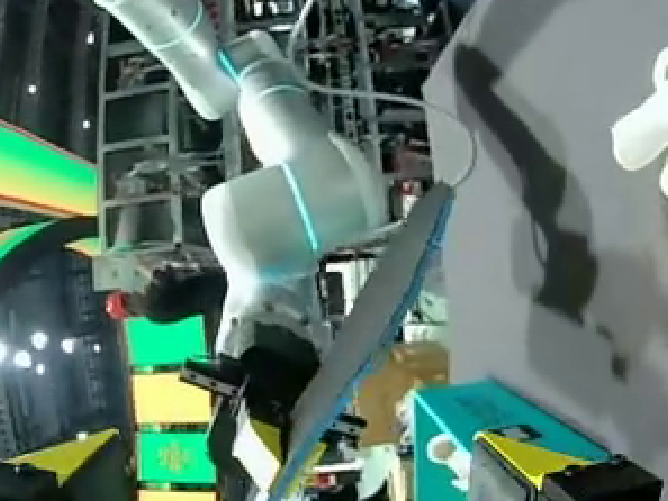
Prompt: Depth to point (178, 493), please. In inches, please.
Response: 236.5 in

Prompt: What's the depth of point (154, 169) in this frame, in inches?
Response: 90.6 in

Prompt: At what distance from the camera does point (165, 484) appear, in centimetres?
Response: 610.6 cm

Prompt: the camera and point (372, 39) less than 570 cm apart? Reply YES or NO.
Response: YES

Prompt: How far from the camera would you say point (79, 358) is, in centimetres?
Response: 587.5 cm

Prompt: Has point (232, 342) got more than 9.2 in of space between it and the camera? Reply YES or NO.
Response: YES

